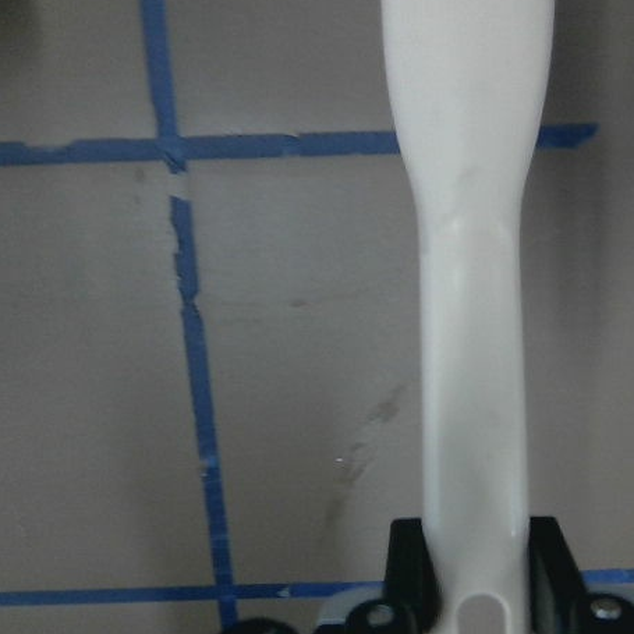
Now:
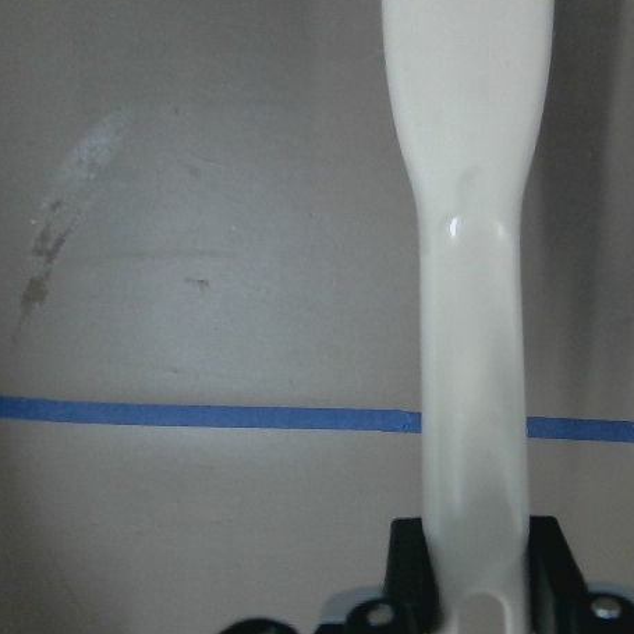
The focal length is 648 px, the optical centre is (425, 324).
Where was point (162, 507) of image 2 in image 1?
hidden
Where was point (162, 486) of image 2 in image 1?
hidden
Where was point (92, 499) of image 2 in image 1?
hidden
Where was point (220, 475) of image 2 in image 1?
hidden
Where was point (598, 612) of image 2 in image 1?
on the gripper
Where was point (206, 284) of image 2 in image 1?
hidden
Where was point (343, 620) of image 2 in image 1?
on the gripper
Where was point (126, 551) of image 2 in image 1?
out of view
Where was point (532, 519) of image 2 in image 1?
on the gripper
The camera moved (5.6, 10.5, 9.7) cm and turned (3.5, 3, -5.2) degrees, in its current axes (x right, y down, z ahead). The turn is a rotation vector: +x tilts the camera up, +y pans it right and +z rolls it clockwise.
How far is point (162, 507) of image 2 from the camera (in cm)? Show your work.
Same point in image 1: hidden, so can't triangulate
Estimated depth ≈ 25.9 cm
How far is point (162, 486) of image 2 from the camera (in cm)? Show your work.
Same point in image 1: hidden, so can't triangulate
Estimated depth ≈ 25.7 cm
